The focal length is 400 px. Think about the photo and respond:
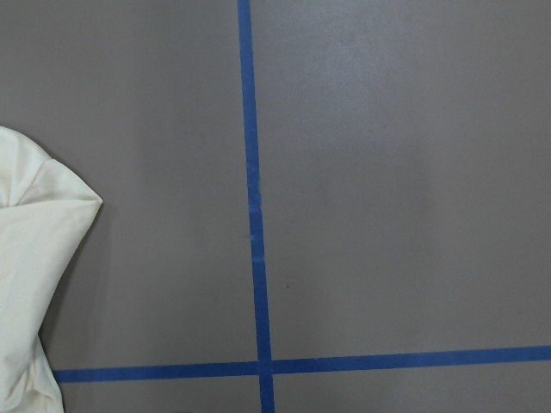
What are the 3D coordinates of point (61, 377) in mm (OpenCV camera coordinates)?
(-165, 132, 304)

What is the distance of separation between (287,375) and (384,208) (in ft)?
0.461

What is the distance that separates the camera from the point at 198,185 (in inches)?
12.01

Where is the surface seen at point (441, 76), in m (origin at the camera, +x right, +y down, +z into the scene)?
(0.122, -0.096, 0.294)

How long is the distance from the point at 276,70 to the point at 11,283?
25.8 centimetres

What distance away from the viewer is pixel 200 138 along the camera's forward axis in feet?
1.009

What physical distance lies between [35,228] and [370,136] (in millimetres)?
261

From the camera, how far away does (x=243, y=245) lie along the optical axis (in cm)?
29.9

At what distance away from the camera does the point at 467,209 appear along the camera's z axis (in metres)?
0.286

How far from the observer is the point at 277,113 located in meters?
0.303

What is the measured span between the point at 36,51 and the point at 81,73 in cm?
4.5

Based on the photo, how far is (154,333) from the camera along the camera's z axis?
30.0 cm

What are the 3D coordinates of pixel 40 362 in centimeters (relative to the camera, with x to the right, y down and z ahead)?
(-17.5, 11.7, 29.5)

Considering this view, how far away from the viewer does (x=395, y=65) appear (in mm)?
298

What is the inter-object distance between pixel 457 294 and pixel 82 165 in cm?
30.0

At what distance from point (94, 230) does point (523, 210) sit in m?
0.320

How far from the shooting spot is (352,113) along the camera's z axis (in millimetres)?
298

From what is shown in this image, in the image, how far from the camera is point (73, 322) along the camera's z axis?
1.005ft
